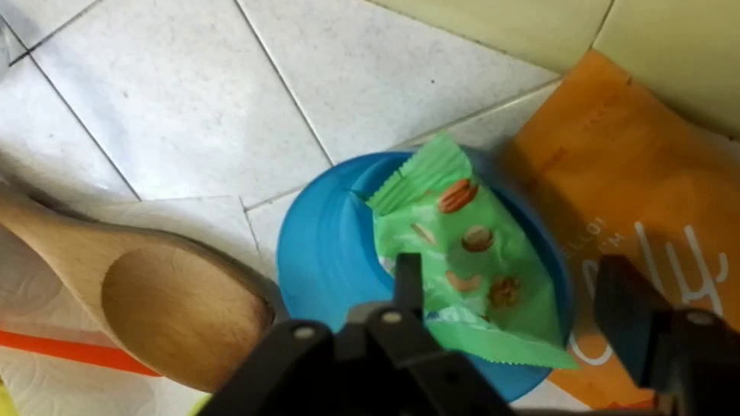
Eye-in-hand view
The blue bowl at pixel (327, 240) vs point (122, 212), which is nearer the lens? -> The blue bowl at pixel (327, 240)
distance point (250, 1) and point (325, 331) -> 16 cm
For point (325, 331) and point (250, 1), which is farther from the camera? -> Point (250, 1)
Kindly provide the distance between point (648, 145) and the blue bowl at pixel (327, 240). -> 14 cm
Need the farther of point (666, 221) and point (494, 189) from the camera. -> Point (666, 221)
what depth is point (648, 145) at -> 21 cm
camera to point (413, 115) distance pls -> 23 cm
